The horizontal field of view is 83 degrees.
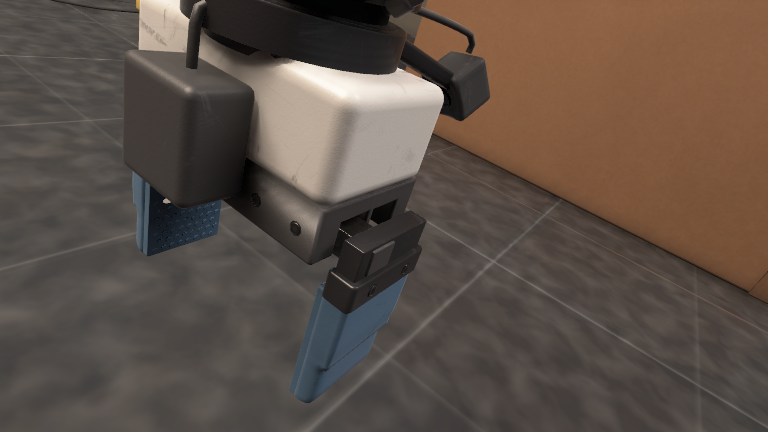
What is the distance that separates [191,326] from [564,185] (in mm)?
884

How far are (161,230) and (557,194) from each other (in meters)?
0.986

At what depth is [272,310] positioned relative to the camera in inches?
17.71

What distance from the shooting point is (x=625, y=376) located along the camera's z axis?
0.530 meters

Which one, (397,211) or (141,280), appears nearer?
(397,211)

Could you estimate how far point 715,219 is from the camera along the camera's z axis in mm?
876

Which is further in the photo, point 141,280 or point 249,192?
point 141,280

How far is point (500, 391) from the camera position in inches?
17.62

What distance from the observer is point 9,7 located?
1045 mm

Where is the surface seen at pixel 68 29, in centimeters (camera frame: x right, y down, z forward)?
(-75.1, -44.4, 103.5)

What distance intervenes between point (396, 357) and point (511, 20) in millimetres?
861

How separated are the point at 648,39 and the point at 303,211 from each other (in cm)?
98.8

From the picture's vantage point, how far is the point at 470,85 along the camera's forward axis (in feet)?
0.678

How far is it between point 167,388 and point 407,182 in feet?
0.983

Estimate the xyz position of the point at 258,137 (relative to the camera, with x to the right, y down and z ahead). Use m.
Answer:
(-0.036, -0.023, 0.126)

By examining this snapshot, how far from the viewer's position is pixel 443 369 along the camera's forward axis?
0.450 metres

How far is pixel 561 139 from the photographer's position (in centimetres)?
100.3

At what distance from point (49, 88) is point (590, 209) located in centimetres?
109.7

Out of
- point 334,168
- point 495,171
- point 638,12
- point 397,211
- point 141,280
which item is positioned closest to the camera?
point 334,168

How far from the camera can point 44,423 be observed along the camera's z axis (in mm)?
297

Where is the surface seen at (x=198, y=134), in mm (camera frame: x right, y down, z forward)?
(-48, -21, 113)

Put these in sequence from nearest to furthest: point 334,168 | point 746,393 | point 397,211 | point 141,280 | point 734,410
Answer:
point 334,168 < point 397,211 < point 141,280 < point 734,410 < point 746,393
